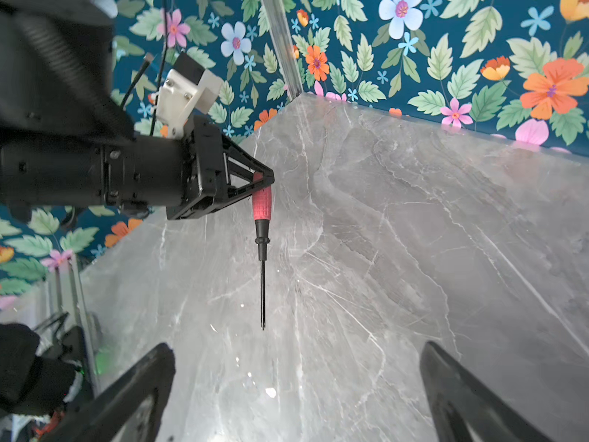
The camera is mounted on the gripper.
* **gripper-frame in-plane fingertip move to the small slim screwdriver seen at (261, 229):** left 1.3 in, down 2.0 in
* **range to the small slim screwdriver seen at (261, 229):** 10.8 in
